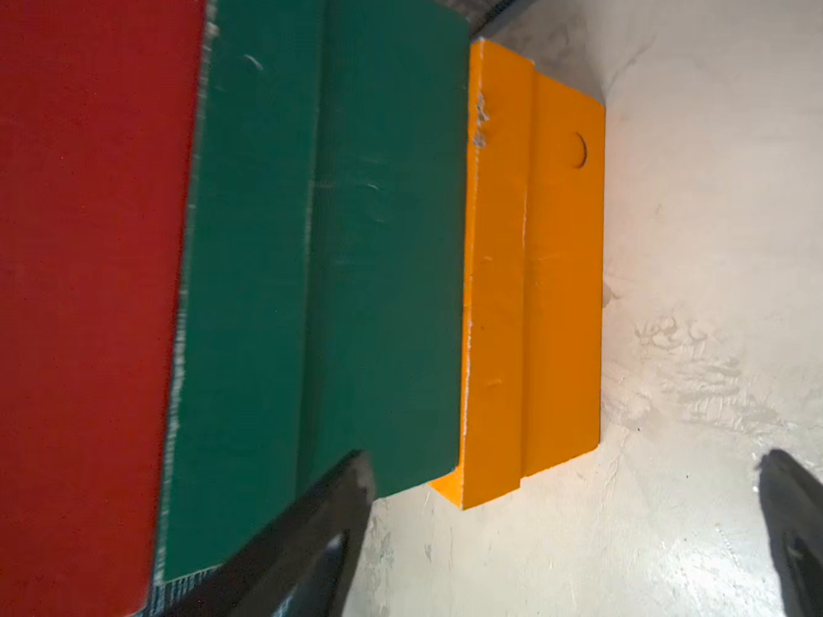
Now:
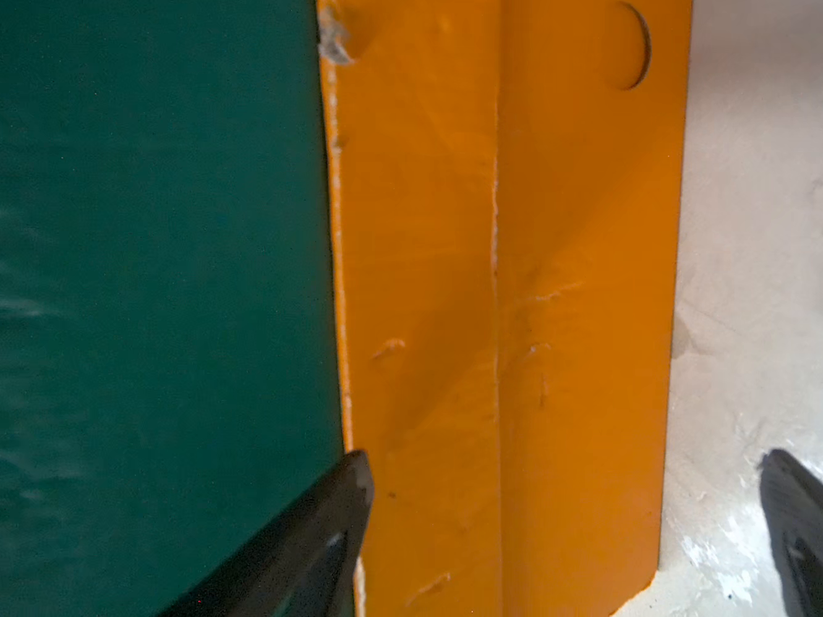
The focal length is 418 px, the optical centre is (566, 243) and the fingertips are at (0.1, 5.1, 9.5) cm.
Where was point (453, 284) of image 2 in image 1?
[510, 239]
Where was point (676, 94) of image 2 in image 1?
[599, 171]
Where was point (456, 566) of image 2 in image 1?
[503, 378]
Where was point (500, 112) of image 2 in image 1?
[528, 171]
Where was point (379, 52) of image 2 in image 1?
[492, 144]
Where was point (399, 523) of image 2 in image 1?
[483, 343]
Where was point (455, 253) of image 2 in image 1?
[511, 225]
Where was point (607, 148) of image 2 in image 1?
[569, 191]
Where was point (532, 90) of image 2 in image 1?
[540, 163]
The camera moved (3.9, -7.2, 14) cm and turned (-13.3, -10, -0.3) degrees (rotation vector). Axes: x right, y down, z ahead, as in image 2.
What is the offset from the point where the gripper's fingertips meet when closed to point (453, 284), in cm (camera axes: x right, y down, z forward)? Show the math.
In image 1: (510, 239)
Lens distortion: small
Without the rotation = (510, 239) rotated by (13.3, 10, 0.3) degrees = (583, 140)
Parallax in y = 140 - 284 = -144 px
Pixels from centre = 140 - 243 = -103 px
Depth = (focal length * move down - pixels from centre * move ahead) / parallax = (418 * (-7.2) - (-103) * 14) / (-144) = (-3009.6 - (-1442)) / (-144) = -1567.6 / (-144) = 10.9 cm
Right of the camera = (x - centre x) * depth / focal length = (453 - 566) * 10.9 / 418 = -2.9 cm
Down from the camera = (y - centre y) * depth / focal length = (284 - 243) * 10.9 / 418 = 1.1 cm
From the fingertips = (right, down, depth) - fingertips = (-2.9, 1.1, 10.9) - (0.1, 5.1, 9.5) = (-3.0, -4.0, 1.4) cm
Between the fingers? no
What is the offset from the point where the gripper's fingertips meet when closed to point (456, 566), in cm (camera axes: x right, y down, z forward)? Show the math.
In image 1: (503, 378)
Lens distortion: small
Without the rotation = (503, 378) rotated by (13.3, 10, 0.3) degrees = (577, 275)
Parallax in y = 275 - 566 = -291 px
Pixels from centre = 275 - 243 = 32 px
Depth = (focal length * move down - pixels from centre * move ahead) / parallax = (418 * (-7.2) - 32 * 14) / (-291) = (-3009.6 - 448) / (-291) = -3457.6 / (-291) = 11.9 cm
Right of the camera ≈ -3.2 cm
Down from the camera ≈ 8.6 cm
From the fingertips = (right, down, depth) - fingertips = (-3.2, 8.6, 11.9) - (0.1, 5.1, 9.5) = (-3.3, 3.5, 2.4) cm
Between the fingers? no
